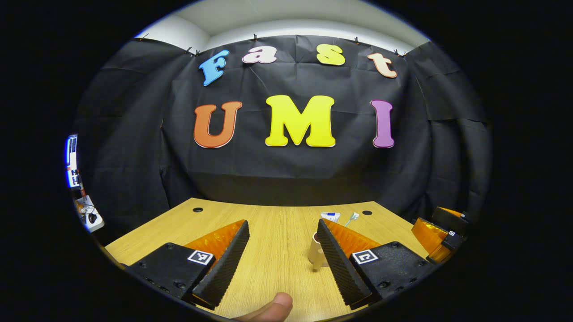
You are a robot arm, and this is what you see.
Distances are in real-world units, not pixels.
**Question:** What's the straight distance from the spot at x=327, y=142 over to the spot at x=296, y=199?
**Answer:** 11.4 inches.

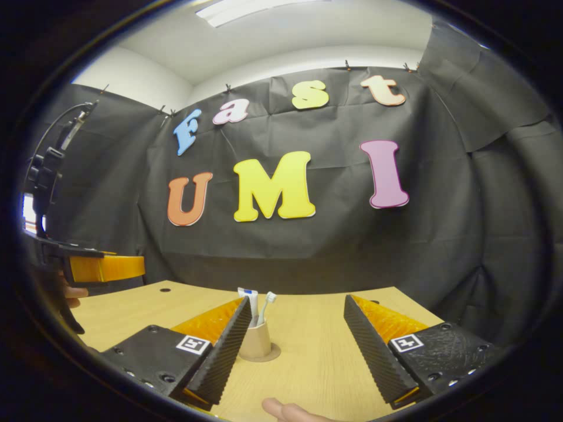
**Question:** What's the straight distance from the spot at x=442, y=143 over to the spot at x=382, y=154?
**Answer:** 12.0 inches.

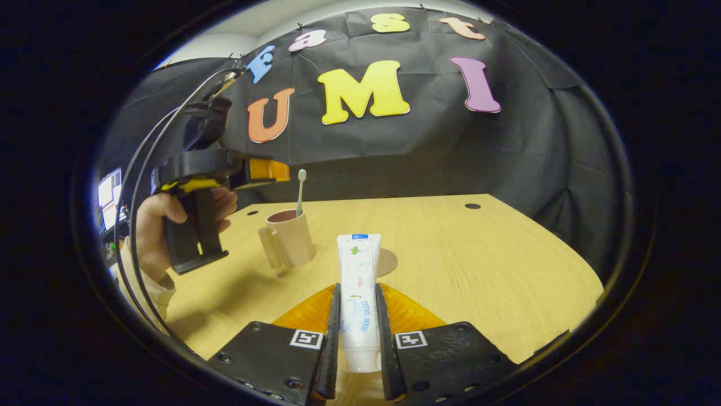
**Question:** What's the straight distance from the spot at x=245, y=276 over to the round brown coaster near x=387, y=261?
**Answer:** 11.3 inches.

